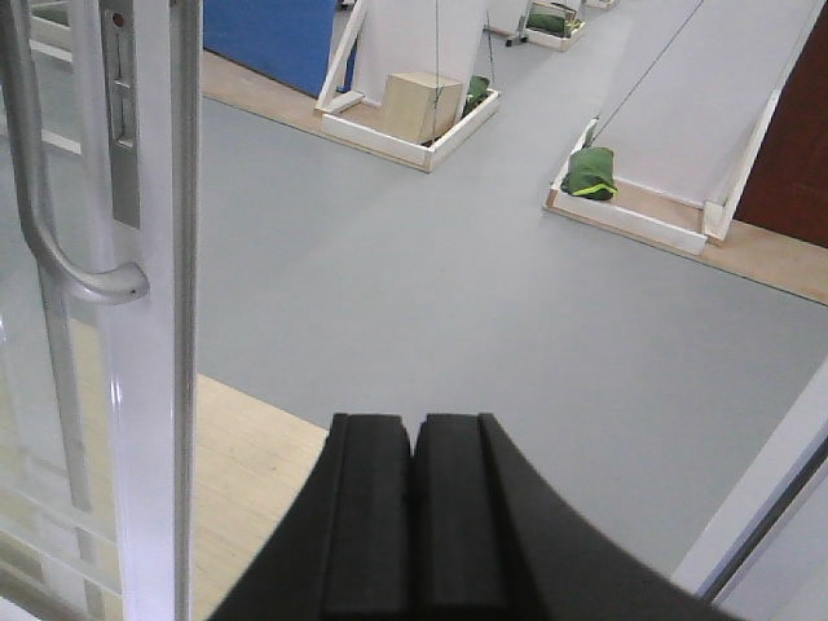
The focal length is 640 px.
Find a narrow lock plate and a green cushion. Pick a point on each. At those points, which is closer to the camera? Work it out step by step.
Narrow lock plate: at (124, 106), depth ~ 44.2 cm
Green cushion: at (588, 180), depth ~ 259.9 cm
Comparison: 44.2 < 259.9
Closer to the camera: narrow lock plate
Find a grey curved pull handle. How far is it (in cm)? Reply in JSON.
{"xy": [119, 285], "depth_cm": 51.6}
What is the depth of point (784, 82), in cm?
262.9
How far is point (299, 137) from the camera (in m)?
2.813
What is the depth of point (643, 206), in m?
2.871
